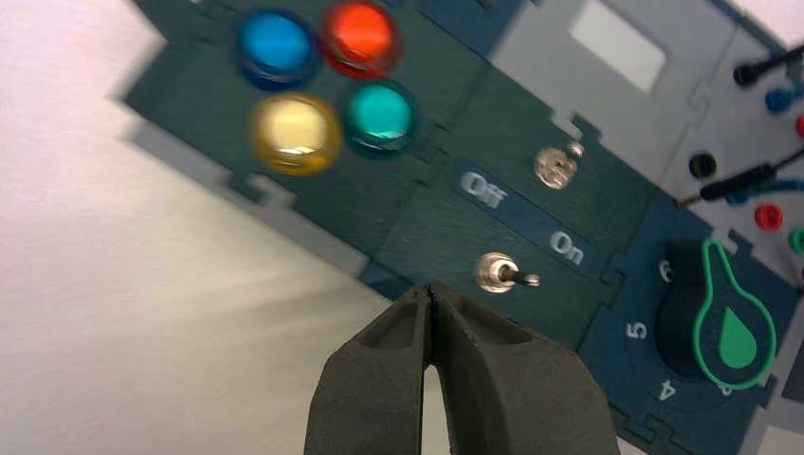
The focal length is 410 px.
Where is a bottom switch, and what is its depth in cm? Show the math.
Position in the image: (494, 273)
Endpoints: (508, 256), (508, 290)
Span in pixels = 290 - 256 = 34 px
Actual span ~ 1.5 cm
Depth = focal length * actual span / span in pixels = 410 * 1.5 / 34 = 18.1 cm
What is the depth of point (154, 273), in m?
0.150
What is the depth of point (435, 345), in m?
0.122
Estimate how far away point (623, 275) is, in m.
0.189
